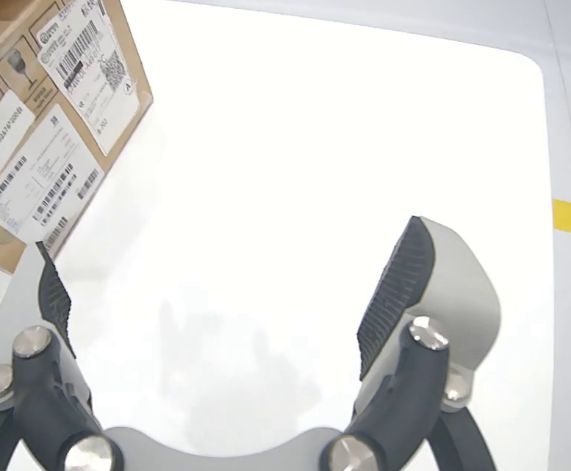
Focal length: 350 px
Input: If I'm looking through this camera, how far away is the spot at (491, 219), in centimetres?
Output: 33.2 centimeters
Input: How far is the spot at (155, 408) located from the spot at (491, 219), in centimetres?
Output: 31.7 centimeters
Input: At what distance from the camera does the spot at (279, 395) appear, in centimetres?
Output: 26.8 centimeters
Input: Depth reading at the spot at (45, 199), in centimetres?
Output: 27.1 centimeters
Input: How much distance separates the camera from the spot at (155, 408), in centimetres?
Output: 25.9 centimeters
